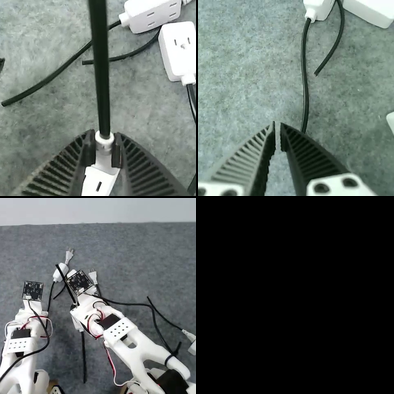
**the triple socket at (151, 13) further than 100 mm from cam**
Yes

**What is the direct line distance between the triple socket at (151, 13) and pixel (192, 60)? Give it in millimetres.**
55 mm

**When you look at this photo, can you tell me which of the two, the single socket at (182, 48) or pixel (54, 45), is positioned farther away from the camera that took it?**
Pixel (54, 45)

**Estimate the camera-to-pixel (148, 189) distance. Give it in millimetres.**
86 mm

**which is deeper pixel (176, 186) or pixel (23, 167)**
Pixel (23, 167)

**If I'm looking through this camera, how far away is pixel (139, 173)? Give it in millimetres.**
98 mm

